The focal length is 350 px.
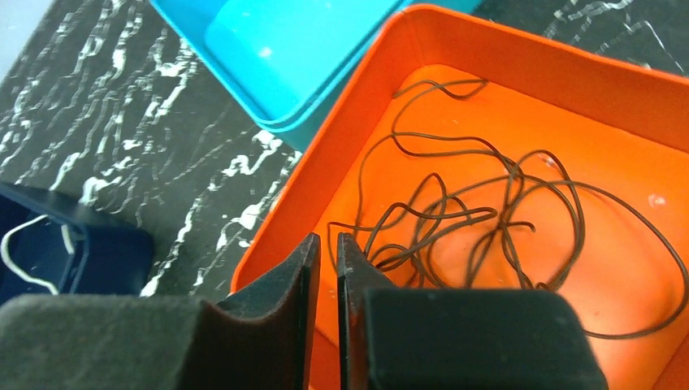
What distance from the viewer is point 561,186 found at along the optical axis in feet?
0.600

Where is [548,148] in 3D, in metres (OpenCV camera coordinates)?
(0.110, -0.027, 0.188)

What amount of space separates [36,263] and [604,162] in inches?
18.31

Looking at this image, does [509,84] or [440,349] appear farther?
[509,84]

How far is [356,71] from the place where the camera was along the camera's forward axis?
17.8 centimetres

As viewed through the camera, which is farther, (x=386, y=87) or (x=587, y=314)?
(x=386, y=87)

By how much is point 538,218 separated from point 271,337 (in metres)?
0.168

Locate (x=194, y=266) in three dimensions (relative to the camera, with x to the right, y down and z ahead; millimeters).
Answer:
(-115, 51, 267)

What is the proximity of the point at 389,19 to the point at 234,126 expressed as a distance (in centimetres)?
15.1

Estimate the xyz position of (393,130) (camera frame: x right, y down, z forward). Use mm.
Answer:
(30, -43, 222)

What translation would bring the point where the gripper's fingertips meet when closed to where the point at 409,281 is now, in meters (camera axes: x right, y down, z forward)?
(0.045, 0.030, 0.052)

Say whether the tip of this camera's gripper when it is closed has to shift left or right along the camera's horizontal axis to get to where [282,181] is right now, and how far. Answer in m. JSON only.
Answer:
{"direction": "left", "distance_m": 0.037}

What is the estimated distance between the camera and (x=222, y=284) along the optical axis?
25.4cm

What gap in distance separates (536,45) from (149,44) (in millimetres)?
346

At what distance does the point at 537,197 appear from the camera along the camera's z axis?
186 mm

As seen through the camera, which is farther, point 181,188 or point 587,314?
point 181,188

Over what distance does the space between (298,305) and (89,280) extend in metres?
0.222

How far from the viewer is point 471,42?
17.7 centimetres

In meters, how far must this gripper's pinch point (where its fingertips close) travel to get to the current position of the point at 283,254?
0.068

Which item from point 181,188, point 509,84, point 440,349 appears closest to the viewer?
point 440,349

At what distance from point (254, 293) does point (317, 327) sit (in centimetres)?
14.8

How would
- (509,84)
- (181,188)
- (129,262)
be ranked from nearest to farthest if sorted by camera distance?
(509,84) → (129,262) → (181,188)

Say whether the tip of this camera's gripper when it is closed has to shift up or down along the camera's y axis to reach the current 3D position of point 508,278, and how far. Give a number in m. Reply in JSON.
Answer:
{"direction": "down", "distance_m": 0.024}

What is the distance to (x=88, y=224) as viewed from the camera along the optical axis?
0.246 metres

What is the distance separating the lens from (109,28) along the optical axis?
0.374 metres

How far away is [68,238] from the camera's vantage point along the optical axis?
1.056ft

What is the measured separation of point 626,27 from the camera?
190 millimetres
